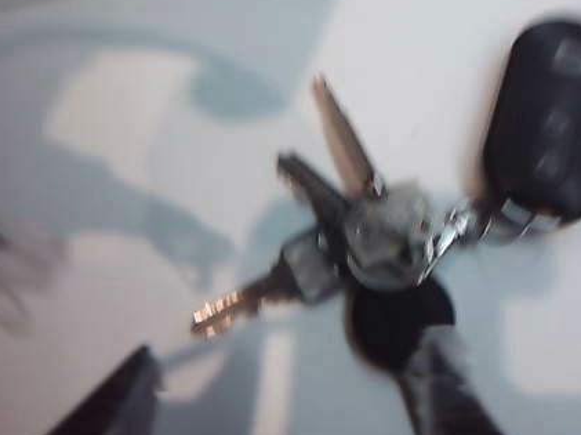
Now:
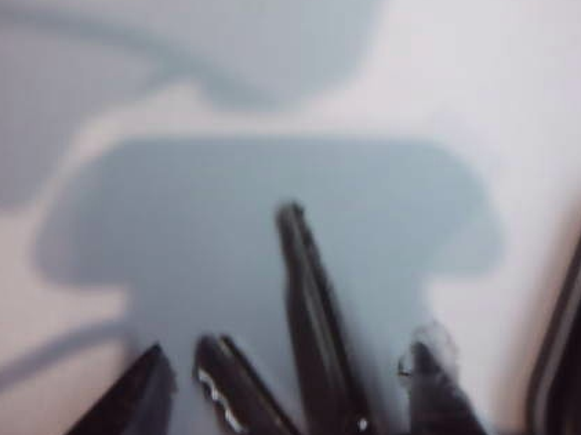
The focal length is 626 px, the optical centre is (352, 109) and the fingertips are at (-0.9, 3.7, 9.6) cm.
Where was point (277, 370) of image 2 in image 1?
[321, 164]
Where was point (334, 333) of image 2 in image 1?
[354, 139]
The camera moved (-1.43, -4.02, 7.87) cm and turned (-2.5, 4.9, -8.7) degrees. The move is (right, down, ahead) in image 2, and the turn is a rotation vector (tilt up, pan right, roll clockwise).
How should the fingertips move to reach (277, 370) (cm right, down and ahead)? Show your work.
Same point in image 1: (321, 164)
Lens distortion: small
Corrected for the turn = (321, 164) rotated by (2.5, -4.9, 8.7) degrees = (261, 128)
Disparity in y = 128 - 370 = -242 px
Pixels from centre = 128 - 109 = 19 px
Depth = (focal length * move down - pixels from centre * move ahead) / disparity = (626 * (-4.02) - 19 * 7.87) / (-242) = (-2516.52 - 149.53) / (-242) = -2666.05 / (-242) = 11.0 cm
Right of the camera = (x - centre x) * depth / focal length = (277 - 352) * 11.0 / 626 = -1.3 cm
Down from the camera = (y - centre y) * depth / focal length = (370 - 109) * 11.0 / 626 = 4.6 cm
Offset = (right, down, depth) - fingertips = (-1.3, 4.6, 11.0) - (-0.9, 3.7, 9.6) = (-0.4, 0.9, 1.4) cm
Between the fingers? maybe
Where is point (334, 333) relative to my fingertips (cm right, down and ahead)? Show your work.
Same point in image 1: (354, 139)
Lens distortion: small
Corrected for the turn = (354, 139) rotated by (2.5, -4.9, 8.7) degrees = (298, 108)
Disparity in y = 108 - 333 = -225 px
Pixels from centre = 108 - 109 = -1 px
Depth = (focal length * move down - pixels from centre * move ahead) / disparity = (626 * (-4.02) - (-1) * 7.87) / (-225) = (-2516.52 - (-7.87)) / (-225) = -2508.65 / (-225) = 11.1 cm
Right of the camera = (x - centre x) * depth / focal length = (334 - 352) * 11.1 / 626 = -0.3 cm
Down from the camera = (y - centre y) * depth / focal length = (333 - 109) * 11.1 / 626 = 4.0 cm
Offset = (right, down, depth) - fingertips = (-0.3, 4.0, 11.1) - (-0.9, 3.7, 9.6) = (0.6, 0.3, 1.5) cm
Between the fingers? maybe
